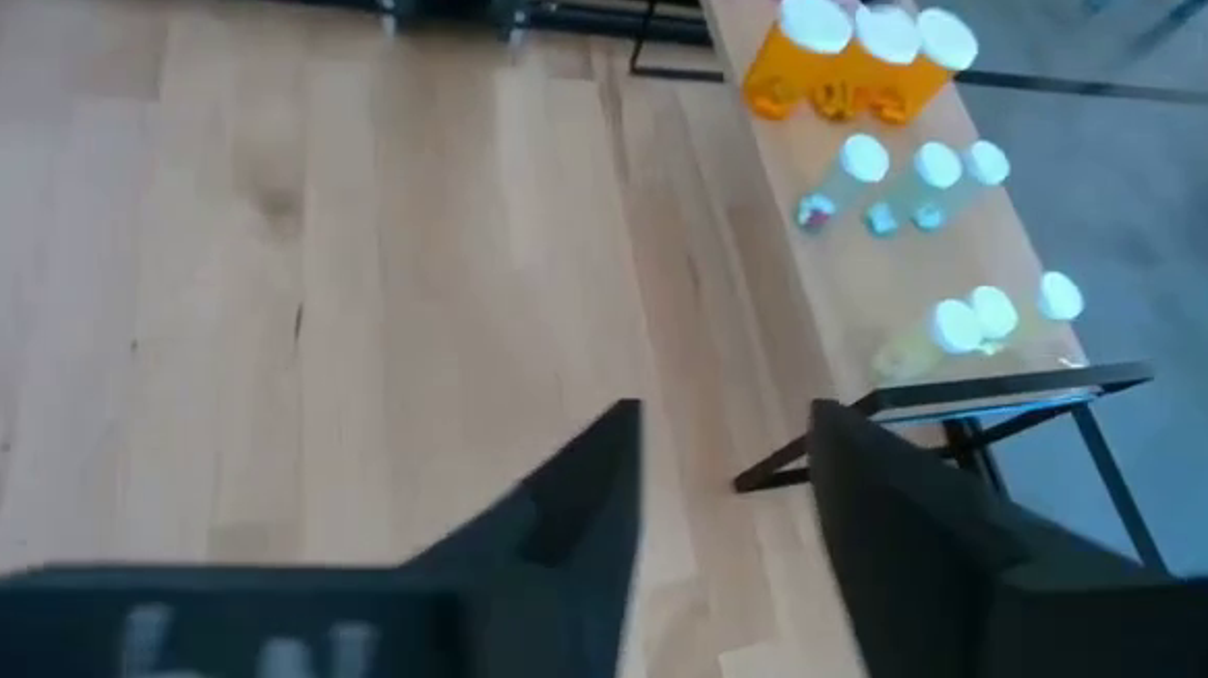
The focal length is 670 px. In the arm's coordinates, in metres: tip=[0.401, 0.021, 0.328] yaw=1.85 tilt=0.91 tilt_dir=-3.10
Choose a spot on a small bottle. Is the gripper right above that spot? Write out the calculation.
Small bottle: pixel (943, 336)
Where the gripper would land: (509, 632)
Offset right in the image ~ 0.175 m
Offset up in the image ~ 0.117 m
Image right, in the arm's axes = (cos(yaw), sin(yaw)) = (cos(1.85), sin(1.85)) = (-0.276, 0.961)
Image up, in the arm's axes = (-sin(yaw), cos(yaw)) = (-0.961, -0.276)
Move = offset right * image right + offset up * image up = 0.175 * (-0.276, 0.961) + 0.117 * (-0.961, -0.276) = (-0.161, 0.136) m
New position = tip + move = (0.401, 0.021) + (-0.161, 0.136) = (0.240, 0.157) m
Length of the move = sqrt((-0.161)**2 + 0.136**2) = 0.211 m
Lined up (within 0.02 m)? 0.211 >= 0.02, so no
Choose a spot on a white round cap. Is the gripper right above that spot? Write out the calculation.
White round cap: pixel (885, 25)
Where the gripper would land: (509, 632)
Offset right in the image ~ 0.172 m
Offset up in the image ~ 0.328 m
Image right, in the arm's axes = (cos(yaw), sin(yaw)) = (cos(1.85), sin(1.85)) = (-0.276, 0.961)
Image up, in the arm's axes = (-sin(yaw), cos(yaw)) = (-0.961, -0.276)
Move = offset right * image right + offset up * image up = 0.172 * (-0.276, 0.961) + 0.328 * (-0.961, -0.276) = (-0.363, 0.075) m
New position = tip + move = (0.401, 0.021) + (-0.363, 0.075) = (0.038, 0.096) m
Length of the move = sqrt((-0.363)**2 + 0.075**2) = 0.371 m
Lined up (within 0.02 m)? 0.371 >= 0.02, so no
